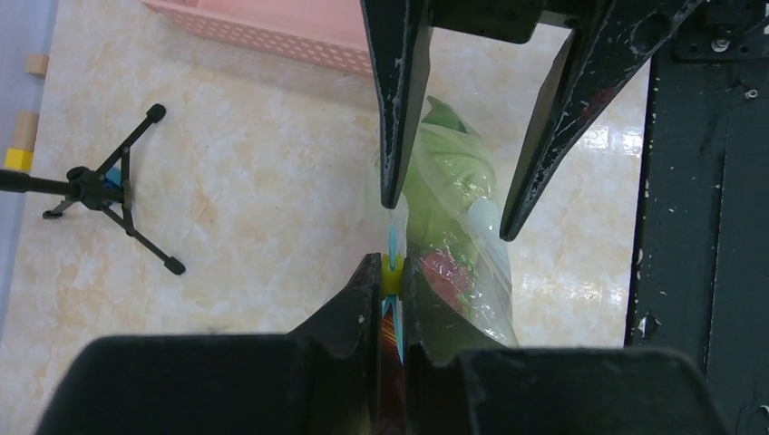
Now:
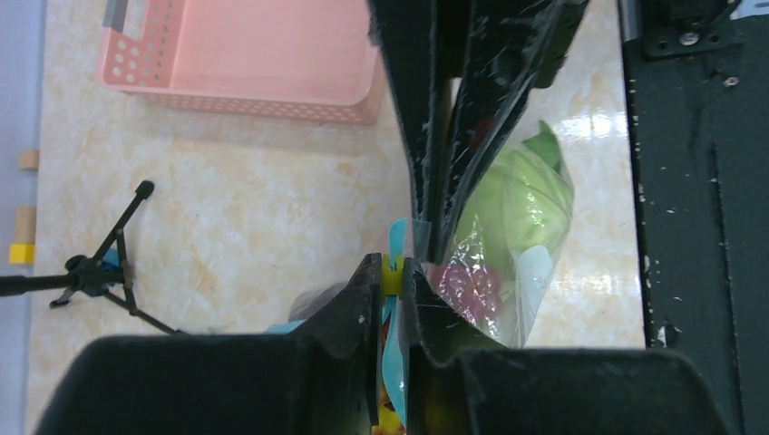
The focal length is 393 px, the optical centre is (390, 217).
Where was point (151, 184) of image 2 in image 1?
[163, 109]
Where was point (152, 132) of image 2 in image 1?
[171, 57]
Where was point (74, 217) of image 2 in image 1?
[78, 130]
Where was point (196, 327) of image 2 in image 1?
[190, 257]
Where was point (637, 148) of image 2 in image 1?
[650, 145]
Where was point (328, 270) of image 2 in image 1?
[331, 219]
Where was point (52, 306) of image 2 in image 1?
[45, 216]
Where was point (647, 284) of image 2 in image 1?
[637, 275]
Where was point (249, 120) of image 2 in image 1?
[273, 59]
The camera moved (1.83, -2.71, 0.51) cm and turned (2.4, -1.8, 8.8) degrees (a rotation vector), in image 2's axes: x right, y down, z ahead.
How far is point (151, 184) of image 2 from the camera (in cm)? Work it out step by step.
Match in image 1: (163, 109)
Lens distortion: small
Without the rotation = (163, 109) rotated by (-2.4, 1.8, -8.8) degrees = (169, 162)
Disparity in y = 162 - 184 = -22 px
Pixels from centre = 162 - 217 = -55 px
Depth = (focal length × move down - pixels from centre × move ahead) / disparity = (393 × (-2.71) - (-55) × 0.51) / (-22) = (-1065.03 - (-28.05)) / (-22) = -1036.98 / (-22) = 47.1 cm
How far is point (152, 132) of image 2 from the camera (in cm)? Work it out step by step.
Match in image 1: (171, 57)
Lens distortion: small
Without the rotation = (171, 57) rotated by (-2.4, 1.8, -8.8) degrees = (170, 111)
Disparity in y = 111 - 132 = -21 px
Pixels from centre = 111 - 217 = -106 px
Depth = (focal length × move down - pixels from centre × move ahead) / disparity = (393 × (-2.71) - (-106) × 0.51) / (-21) = (-1065.03 - (-54.06)) / (-21) = -1010.97 / (-21) = 48.1 cm
